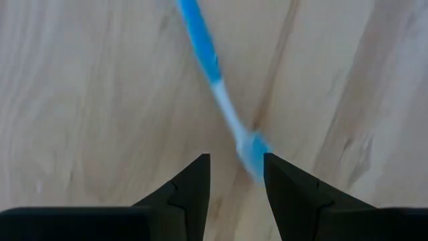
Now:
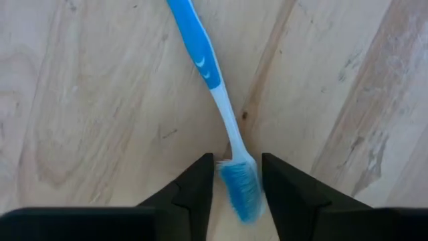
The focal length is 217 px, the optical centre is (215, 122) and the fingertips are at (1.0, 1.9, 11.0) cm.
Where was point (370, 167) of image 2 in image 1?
[360, 162]
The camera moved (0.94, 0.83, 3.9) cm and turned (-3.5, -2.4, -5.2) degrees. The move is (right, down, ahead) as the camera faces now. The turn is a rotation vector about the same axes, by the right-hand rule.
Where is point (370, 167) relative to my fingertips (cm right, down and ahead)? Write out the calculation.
Same point in image 1: (360, 162)
Lens distortion: small
Corrected for the turn = (360, 162) rotated by (3.5, 2.4, 5.2) degrees = (368, 163)
Shift in y = 163 - 167 = -4 px, too small to triangulate
Depth ≈ 10.0 cm
Right of the camera = (x - centre x) × depth / focal length = (370 - 215) × 10.0 / 217 = 7.1 cm
Down from the camera = (y - centre y) × depth / focal length = (167 - 122) × 10.0 / 217 = 2.1 cm
From the fingertips = (right, down, depth) - fingertips = (7.1, 2.1, 10.0) - (1.0, 1.9, 11.0) = (6.1, 0.2, -1.0) cm
Would the fingertips close on that exact spot? no
